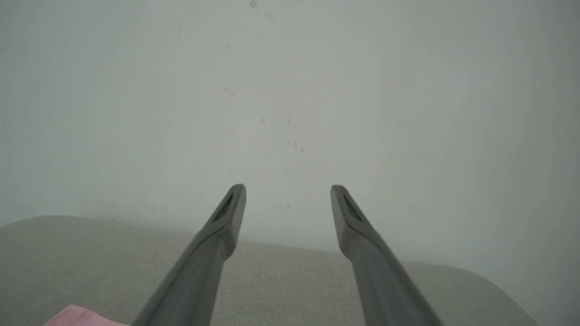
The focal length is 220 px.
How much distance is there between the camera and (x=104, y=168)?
0.59m

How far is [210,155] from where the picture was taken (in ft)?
1.75

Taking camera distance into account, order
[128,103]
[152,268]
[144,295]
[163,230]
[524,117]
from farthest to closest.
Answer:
[163,230], [128,103], [524,117], [152,268], [144,295]

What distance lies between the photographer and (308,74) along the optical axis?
461 mm

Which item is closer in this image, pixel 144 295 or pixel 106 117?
pixel 144 295

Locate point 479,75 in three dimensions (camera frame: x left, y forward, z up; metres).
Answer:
(-0.368, 0.417, 0.166)

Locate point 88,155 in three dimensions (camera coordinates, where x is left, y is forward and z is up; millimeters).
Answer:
(542, 587, 17)

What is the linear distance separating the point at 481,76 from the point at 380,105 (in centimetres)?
19.5

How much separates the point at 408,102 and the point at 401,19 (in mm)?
156

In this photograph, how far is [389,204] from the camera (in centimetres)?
50.4

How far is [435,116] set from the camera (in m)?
0.45

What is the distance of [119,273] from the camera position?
0.34 meters

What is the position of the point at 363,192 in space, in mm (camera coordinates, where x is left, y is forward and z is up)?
(-169, 507, -70)

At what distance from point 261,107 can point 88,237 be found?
0.44 m

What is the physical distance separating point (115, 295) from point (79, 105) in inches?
20.06

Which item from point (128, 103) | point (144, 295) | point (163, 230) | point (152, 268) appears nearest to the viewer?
point (144, 295)

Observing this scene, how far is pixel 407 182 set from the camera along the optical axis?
0.49 m

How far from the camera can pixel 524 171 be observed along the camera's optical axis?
1.449 ft

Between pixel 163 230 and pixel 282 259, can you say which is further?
pixel 163 230

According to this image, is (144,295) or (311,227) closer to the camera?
(144,295)

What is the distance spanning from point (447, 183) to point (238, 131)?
472 millimetres

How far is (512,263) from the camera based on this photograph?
484 millimetres

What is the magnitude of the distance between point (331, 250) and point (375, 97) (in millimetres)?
372
